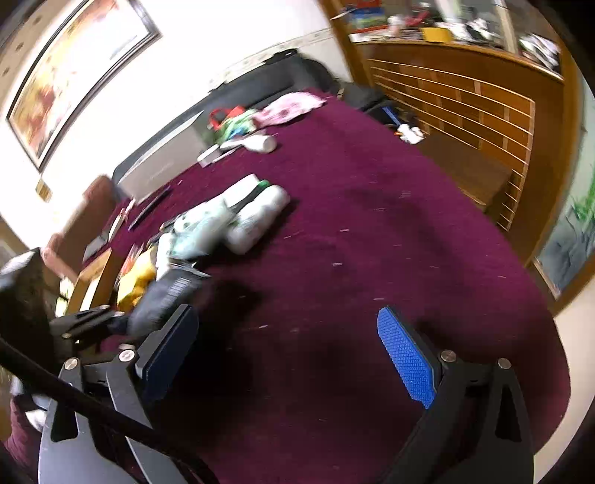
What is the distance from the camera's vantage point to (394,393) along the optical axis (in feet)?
0.350

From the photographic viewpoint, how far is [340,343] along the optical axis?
14.5cm

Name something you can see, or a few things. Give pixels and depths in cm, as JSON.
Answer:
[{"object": "pink cloth", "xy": [290, 106], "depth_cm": 44.4}]

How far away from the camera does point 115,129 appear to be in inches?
53.36

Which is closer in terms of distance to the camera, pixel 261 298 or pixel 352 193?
pixel 261 298

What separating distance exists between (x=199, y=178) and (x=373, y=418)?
0.505 metres

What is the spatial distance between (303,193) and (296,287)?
127 millimetres

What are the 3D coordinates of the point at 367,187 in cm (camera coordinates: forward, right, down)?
(22.9, 8.8, -6.1)

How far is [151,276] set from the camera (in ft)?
0.894

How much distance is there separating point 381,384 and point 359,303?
6.2cm

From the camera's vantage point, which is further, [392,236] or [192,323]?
[392,236]

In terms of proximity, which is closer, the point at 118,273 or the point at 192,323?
the point at 192,323

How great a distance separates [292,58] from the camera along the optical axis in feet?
3.883

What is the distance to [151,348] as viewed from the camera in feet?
0.235

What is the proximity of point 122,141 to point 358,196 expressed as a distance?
82.36 inches

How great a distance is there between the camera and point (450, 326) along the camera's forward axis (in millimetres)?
115

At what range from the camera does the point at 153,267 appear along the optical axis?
0.267 metres

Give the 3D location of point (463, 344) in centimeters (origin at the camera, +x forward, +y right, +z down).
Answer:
(10.2, 11.3, 6.4)
